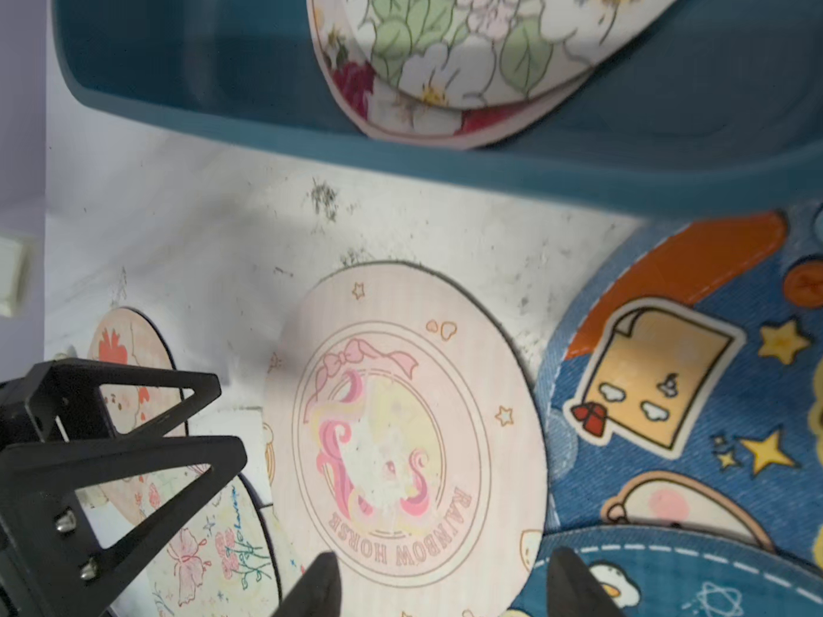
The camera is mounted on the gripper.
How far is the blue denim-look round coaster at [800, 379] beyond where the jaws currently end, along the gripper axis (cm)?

4.4 centimeters along the approach axis.

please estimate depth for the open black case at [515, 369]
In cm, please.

No open black case in view, so I can't say.

